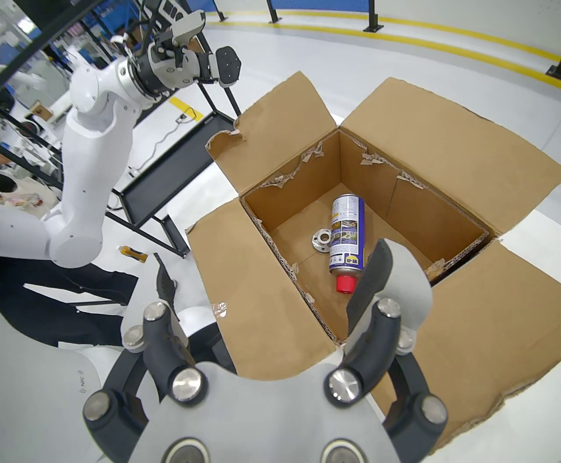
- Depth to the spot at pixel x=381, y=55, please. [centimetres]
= 168.6
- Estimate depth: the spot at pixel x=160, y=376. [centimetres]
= 6.2
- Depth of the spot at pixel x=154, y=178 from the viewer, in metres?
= 1.125
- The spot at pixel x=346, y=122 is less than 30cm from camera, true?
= No
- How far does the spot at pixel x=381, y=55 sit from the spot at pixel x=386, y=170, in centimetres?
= 207.2
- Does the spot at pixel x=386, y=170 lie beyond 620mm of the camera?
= No
